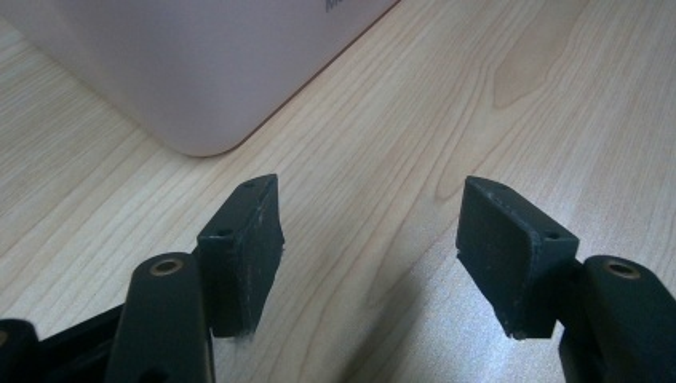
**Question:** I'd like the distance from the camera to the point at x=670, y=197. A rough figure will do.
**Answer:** I'd estimate 5in.

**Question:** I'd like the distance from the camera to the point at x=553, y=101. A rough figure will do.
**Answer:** I'd estimate 6in.

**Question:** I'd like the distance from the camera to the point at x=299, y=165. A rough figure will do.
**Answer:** I'd estimate 6in.

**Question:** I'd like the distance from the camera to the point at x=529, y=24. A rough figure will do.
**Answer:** I'd estimate 7in.

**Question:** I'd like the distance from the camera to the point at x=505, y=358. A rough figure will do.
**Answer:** I'd estimate 4in.

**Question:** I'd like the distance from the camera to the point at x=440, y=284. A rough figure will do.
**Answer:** I'd estimate 5in.

